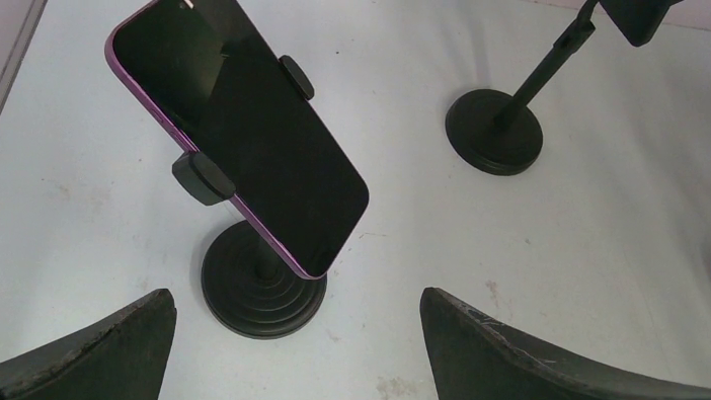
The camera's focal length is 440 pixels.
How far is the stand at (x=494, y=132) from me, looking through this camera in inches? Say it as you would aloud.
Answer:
nineteen inches
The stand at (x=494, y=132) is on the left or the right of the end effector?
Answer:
right
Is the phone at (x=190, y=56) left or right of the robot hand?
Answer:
left
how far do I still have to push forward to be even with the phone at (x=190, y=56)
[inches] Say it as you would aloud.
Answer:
four inches
